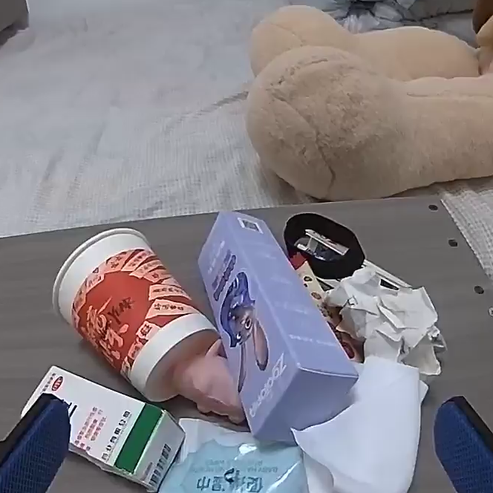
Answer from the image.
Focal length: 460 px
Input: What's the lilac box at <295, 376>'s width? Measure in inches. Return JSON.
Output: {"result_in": 2}
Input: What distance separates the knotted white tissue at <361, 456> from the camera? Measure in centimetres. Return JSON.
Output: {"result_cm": 17}
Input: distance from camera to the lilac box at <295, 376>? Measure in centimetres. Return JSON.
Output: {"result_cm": 17}
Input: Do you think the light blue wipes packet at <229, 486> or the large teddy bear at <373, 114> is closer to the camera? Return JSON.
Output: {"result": "light blue wipes packet"}
